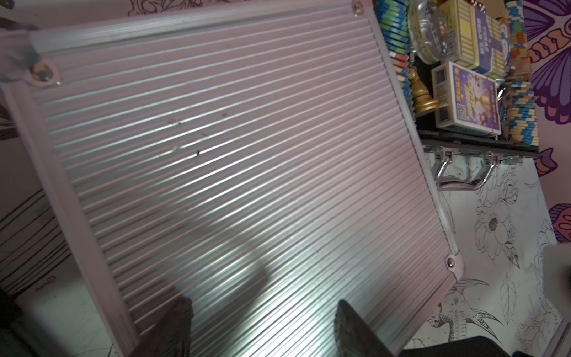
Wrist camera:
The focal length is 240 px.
Prompt: ok so point (296,8) and point (469,72), which one is further away from the camera in this shot
Response: Between point (469,72) and point (296,8), the one that lies farther from the camera is point (469,72).

Prompt: Estimate the camera's range to point (44,89). [mm]
Response: Seen from the camera, point (44,89) lies at a depth of 79 millimeters.

Prompt: Compared with point (274,69), is point (237,334) closer to the camera?
Response: yes

Prompt: Camera distance of point (158,6) in mm?
Response: The scene depth at point (158,6) is 157 millimeters.

